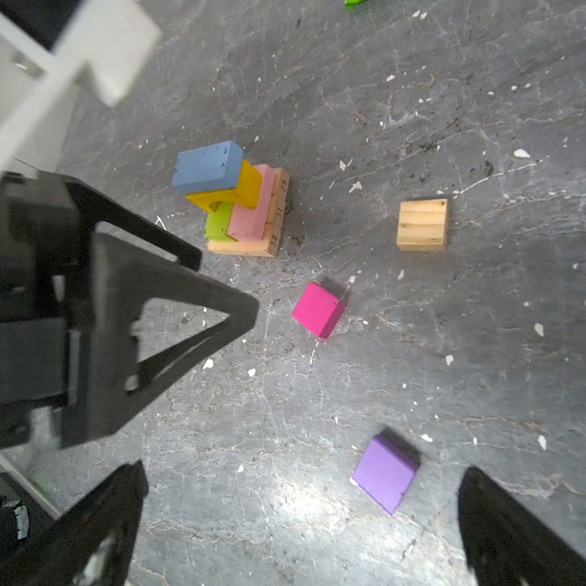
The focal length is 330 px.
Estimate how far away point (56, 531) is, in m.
0.07
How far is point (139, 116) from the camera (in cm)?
47.2
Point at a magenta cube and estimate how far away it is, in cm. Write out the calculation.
Position in the image: (318, 310)
Opposite edges: (307, 329), (329, 292)
Size in the image = sqrt((329 - 307)^2 + (329 - 292)^2) = 43 px
Actual size: about 3.0 cm
Depth = focal length * actual size / size in the image = 330 * 3.0 / 43 = 23.0 cm
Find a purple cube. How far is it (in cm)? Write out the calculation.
Position in the image: (384, 474)
Opposite edges: (371, 496), (399, 449)
Size in the image = sqrt((399 - 371)^2 + (496 - 449)^2) = 55 px
Actual size: about 3.2 cm
Depth = focal length * actual size / size in the image = 330 * 3.2 / 55 = 19.2 cm
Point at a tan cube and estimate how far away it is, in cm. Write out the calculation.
Position in the image: (423, 216)
Opposite edges: (422, 200), (422, 251)
Size in the image = 251 - 200 = 51 px
Actual size: about 3.2 cm
Depth = focal length * actual size / size in the image = 330 * 3.2 / 51 = 20.7 cm
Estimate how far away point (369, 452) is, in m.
0.20
